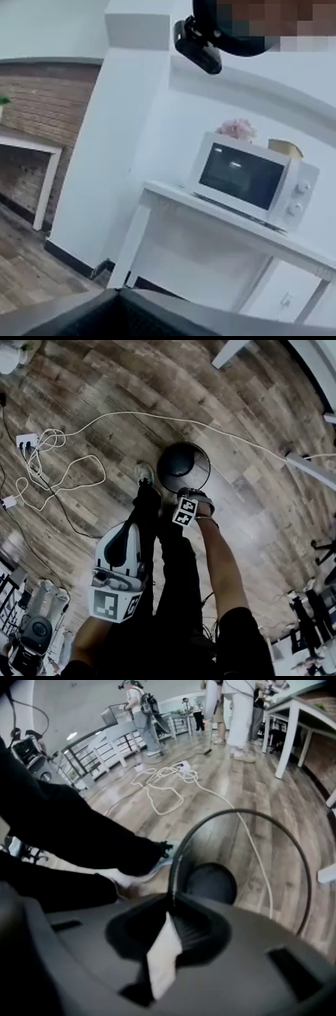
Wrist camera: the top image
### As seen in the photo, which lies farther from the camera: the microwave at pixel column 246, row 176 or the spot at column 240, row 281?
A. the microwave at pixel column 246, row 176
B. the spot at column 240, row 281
B.

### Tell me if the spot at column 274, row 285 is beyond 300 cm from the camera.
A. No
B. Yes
A.

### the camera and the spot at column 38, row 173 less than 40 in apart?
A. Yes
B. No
B.

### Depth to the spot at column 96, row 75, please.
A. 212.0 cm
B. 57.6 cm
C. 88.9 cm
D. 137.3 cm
D.

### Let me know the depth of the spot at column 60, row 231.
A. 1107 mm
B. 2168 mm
A.

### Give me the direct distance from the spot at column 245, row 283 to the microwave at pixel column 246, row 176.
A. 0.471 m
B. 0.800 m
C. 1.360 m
B.

